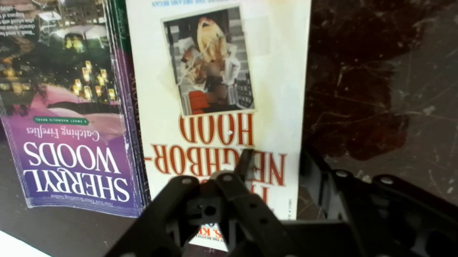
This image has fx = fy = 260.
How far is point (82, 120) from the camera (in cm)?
18.8
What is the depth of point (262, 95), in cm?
14.7
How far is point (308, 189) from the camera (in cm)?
14.6
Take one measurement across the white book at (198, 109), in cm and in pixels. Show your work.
Real size ≈ 10.2 cm
Edge pixels: (139, 109), (302, 109)
Apparent size = 302 − 139 = 163 px
